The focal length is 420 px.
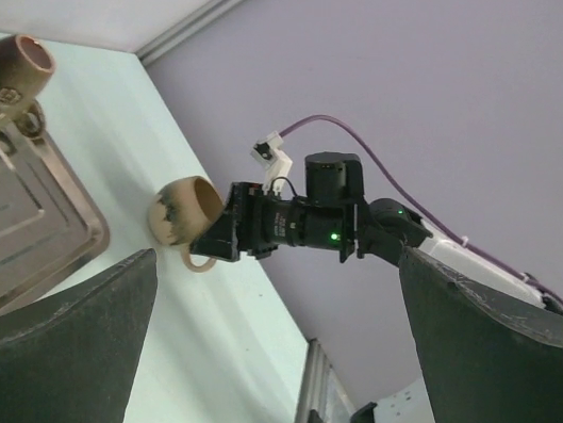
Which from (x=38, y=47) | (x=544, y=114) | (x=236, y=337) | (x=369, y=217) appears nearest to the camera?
(x=38, y=47)

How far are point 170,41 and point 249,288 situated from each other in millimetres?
509

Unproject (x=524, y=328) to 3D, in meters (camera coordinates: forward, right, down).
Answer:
(0.076, 0.045, 0.021)

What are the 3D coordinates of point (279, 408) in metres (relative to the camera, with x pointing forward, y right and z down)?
(0.682, -0.003, 0.323)

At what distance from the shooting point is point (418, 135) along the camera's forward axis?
2.688 ft

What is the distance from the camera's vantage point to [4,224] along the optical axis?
37.8 centimetres

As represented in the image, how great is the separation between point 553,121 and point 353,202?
0.541m

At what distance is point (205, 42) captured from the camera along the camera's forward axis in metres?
0.827

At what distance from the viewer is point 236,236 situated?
53.1 centimetres

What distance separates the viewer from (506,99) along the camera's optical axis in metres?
0.777

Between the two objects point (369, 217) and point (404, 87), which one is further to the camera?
point (404, 87)

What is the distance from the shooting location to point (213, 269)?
69.2 centimetres

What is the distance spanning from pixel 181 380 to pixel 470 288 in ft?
1.542

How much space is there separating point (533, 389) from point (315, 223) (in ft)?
1.442

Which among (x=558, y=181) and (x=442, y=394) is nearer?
(x=442, y=394)

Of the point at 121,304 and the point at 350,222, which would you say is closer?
the point at 121,304

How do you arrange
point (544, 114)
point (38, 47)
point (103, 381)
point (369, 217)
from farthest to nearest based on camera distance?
point (544, 114) → point (369, 217) → point (38, 47) → point (103, 381)

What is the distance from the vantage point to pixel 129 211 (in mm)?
559

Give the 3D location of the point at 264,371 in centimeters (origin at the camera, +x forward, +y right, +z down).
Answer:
(69.4, -2.8, 26.6)

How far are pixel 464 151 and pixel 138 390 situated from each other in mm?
706

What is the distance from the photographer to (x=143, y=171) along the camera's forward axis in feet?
2.083

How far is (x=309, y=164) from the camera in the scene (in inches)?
19.38

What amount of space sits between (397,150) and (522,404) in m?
0.800
